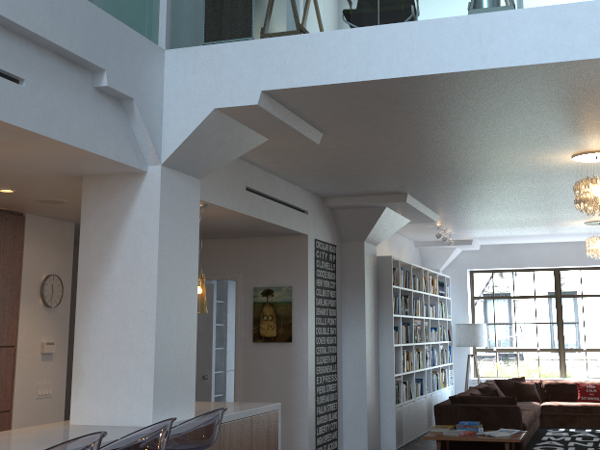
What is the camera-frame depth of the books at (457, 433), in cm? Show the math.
Edge pixels: (442, 432), (476, 432)
Physical span across the line of sight ≈ 39.3 cm
Apparent span = 476 − 442 = 34 px
Focal length ≈ 850 px
Depth = focal length × physical span ÷ apparent span = 850 × 39.3 ÷ 34 = 982.5 cm
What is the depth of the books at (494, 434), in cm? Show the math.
Edge pixels: (478, 433), (515, 432)
Physical span across the line of sight ≈ 42.0 cm
Apparent span = √((515 − 478)² + (433 − 432)²) = 37 px
Depth = focal length × physical span ÷ apparent span = 850 × 42.0 ÷ 37 = 964.9 cm
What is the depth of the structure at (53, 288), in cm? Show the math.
Edge pixels: (51, 274), (51, 307)
Physical span across the line of sight ≈ 31.2 cm
Apparent span = 307 − 274 = 33 px
Depth = focal length × physical span ÷ apparent span = 850 × 31.2 ÷ 33 = 803.6 cm
